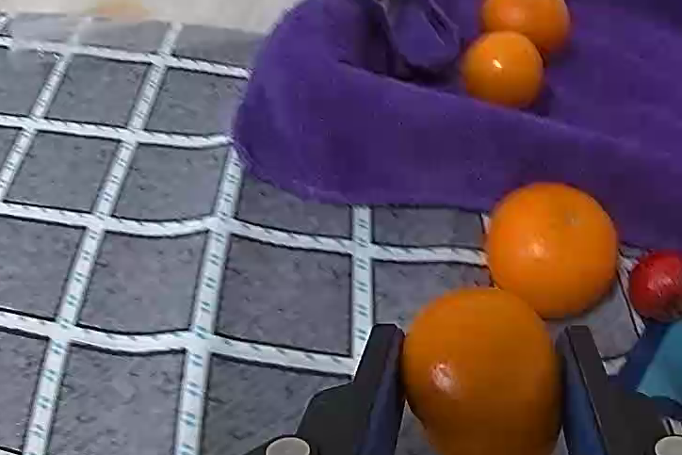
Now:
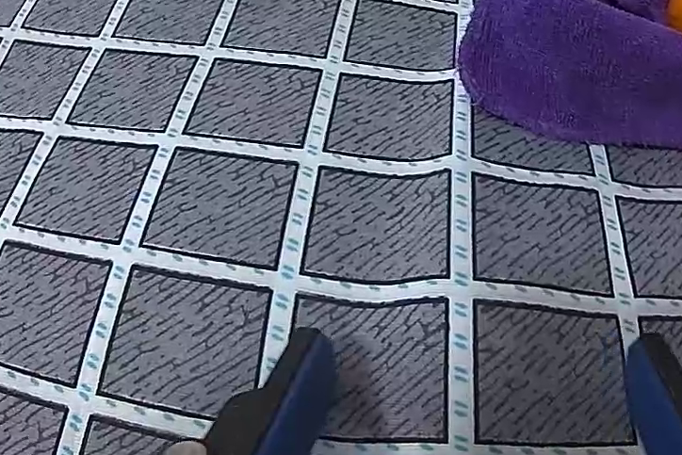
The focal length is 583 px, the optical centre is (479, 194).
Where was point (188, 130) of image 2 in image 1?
[6, 198]
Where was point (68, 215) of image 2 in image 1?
out of view
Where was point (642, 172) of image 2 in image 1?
[407, 233]
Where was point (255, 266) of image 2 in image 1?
[41, 318]
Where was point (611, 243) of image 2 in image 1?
[358, 305]
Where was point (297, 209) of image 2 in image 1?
[79, 269]
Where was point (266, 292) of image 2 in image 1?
[45, 340]
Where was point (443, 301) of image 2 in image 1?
[183, 352]
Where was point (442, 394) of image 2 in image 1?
[173, 436]
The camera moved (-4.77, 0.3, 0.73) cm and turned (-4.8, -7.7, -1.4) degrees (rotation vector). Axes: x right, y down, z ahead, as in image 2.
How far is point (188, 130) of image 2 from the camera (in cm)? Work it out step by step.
Match in image 1: (6, 198)
Lens distortion: too large to triangulate
Depth ≈ 15.1 cm
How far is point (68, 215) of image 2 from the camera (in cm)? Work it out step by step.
Match in image 1: out of view, so can't triangulate
Depth ≈ 12.5 cm
